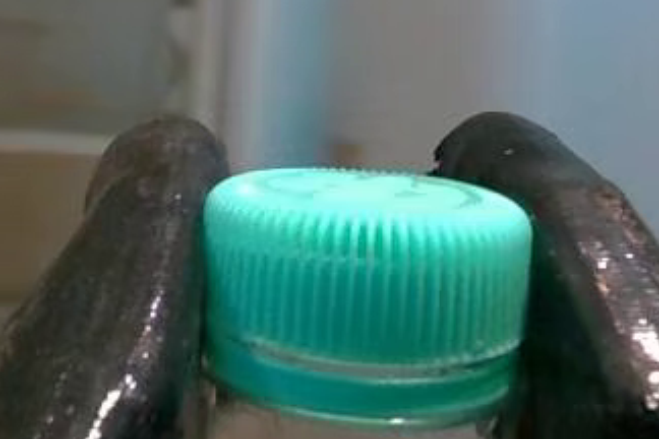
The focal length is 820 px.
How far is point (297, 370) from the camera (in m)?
0.066
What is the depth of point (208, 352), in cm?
7.0
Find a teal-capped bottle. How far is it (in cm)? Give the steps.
Location: (365, 320)
Edges: (216, 384), (511, 384)
Apparent span = 511 - 216 = 295 px
Actual span ≈ 2.5 cm
Distance = focal length · actual span / apparent span = 820 · 2.5 / 295 = 6.9 cm
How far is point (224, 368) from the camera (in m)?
0.069
